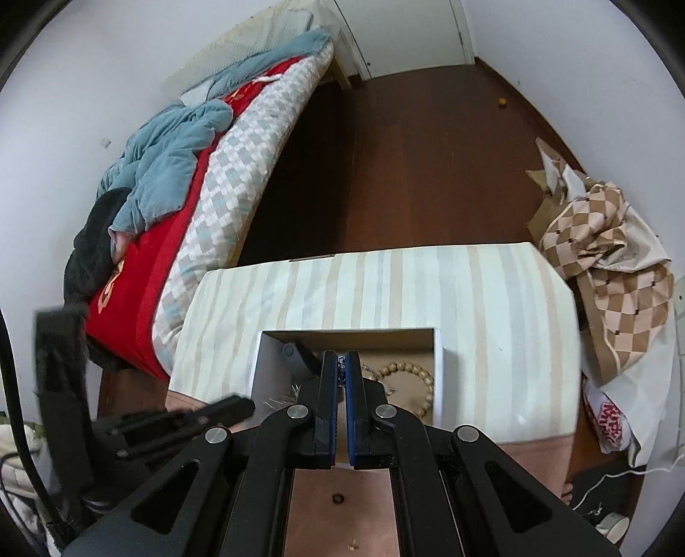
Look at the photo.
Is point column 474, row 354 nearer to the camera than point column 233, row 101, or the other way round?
point column 474, row 354
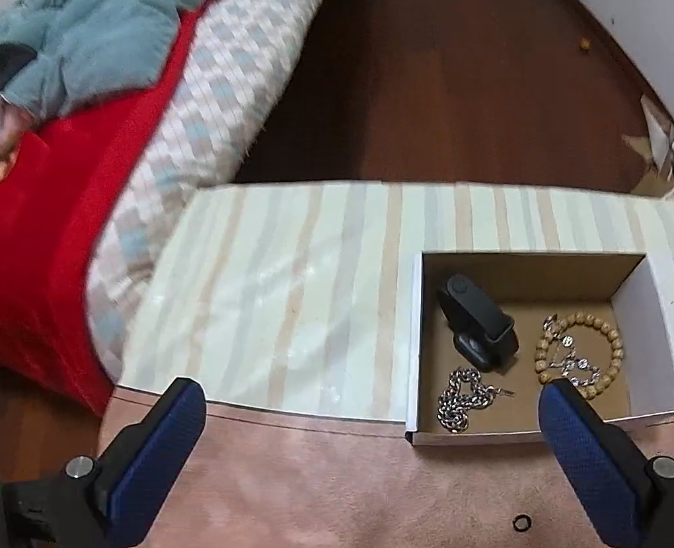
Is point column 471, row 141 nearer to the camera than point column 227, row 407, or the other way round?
point column 227, row 407
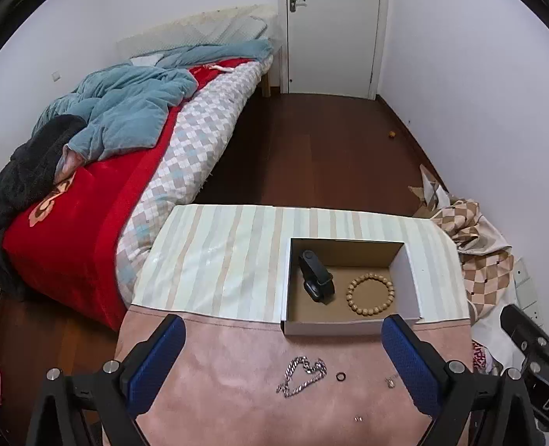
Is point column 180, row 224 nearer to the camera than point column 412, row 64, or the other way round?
point column 180, row 224
